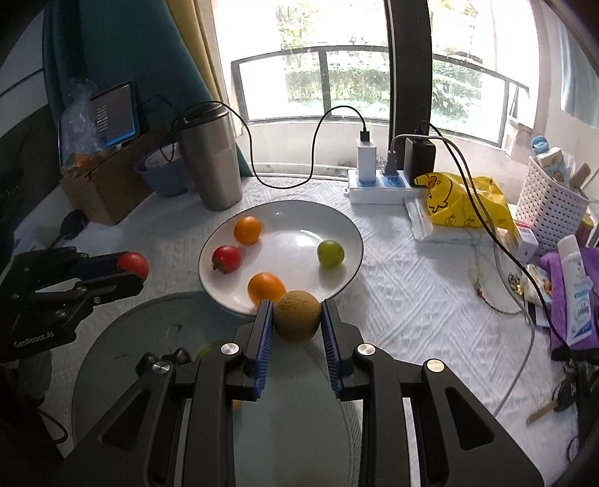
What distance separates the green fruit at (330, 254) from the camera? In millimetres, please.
228 millimetres
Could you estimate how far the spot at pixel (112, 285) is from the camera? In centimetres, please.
12.1 centimetres
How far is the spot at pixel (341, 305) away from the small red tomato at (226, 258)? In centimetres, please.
12.8 centimetres
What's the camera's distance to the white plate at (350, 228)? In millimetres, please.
255 millimetres
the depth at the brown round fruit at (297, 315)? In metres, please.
0.109 metres
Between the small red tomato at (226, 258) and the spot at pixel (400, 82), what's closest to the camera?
the small red tomato at (226, 258)
